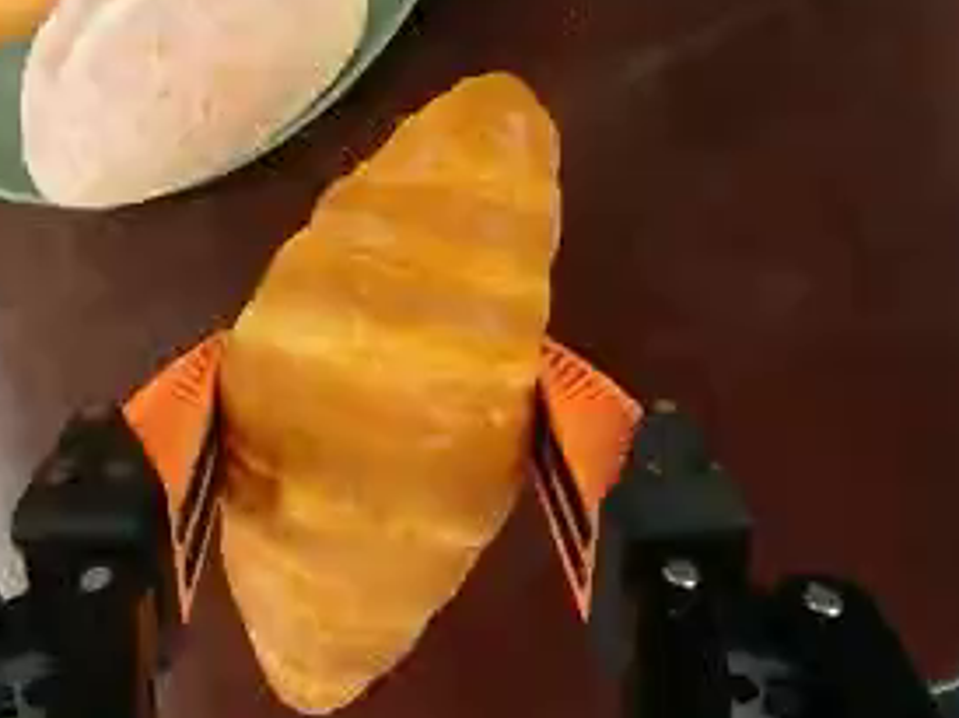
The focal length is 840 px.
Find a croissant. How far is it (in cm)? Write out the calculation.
Position in the image: (390, 327)
Endpoints: (226, 363), (530, 414)
Apparent span = sqrt((530 - 226)^2 + (414 - 363)^2) = 308 px
Physical span ≈ 5.8 cm
Depth = focal length * physical span / apparent span = 840 * 5.8 / 308 = 15.8 cm
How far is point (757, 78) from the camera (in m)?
0.250
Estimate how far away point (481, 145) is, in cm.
15.8
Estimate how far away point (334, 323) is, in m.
0.154
